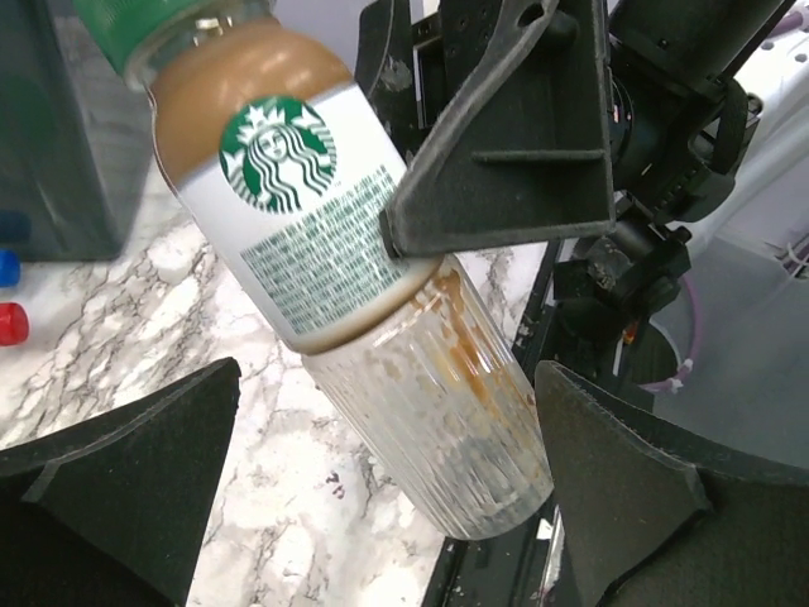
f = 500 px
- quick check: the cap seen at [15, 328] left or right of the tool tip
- Left
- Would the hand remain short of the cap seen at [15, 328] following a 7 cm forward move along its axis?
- Yes
